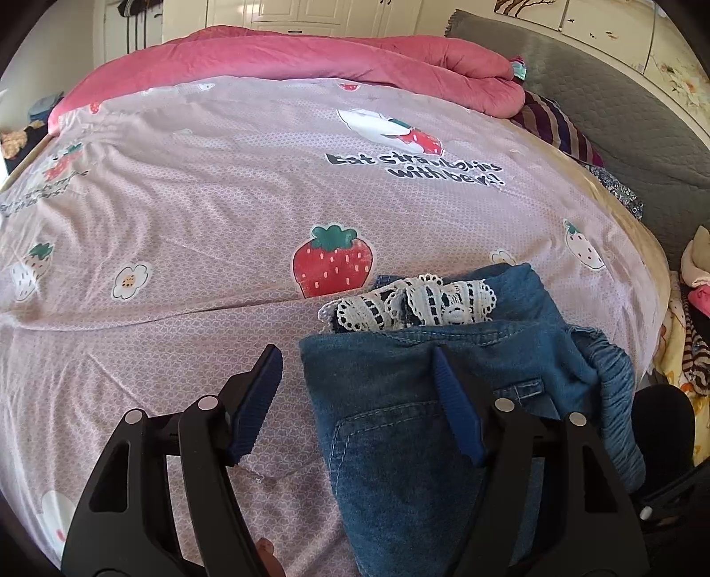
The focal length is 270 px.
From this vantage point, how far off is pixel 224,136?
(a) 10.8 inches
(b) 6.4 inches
(a)
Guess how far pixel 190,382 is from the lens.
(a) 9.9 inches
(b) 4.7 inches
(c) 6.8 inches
(b)
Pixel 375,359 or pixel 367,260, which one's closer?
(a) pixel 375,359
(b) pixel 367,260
(a)
